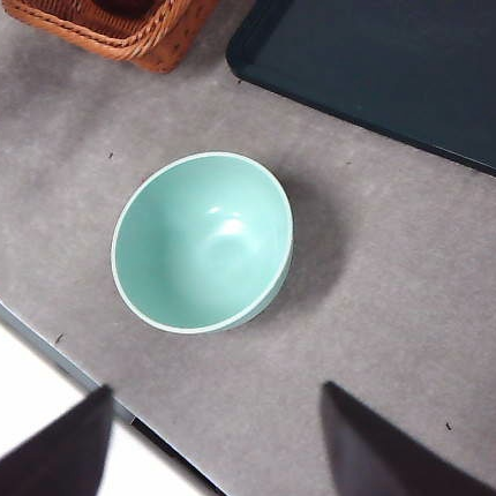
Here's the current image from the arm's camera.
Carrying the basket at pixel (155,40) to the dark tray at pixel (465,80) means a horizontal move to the right in the frame.
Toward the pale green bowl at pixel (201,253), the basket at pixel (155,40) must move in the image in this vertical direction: down.
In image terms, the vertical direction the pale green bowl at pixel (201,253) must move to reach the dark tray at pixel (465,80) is up.
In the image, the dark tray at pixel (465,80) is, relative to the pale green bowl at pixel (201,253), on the right.
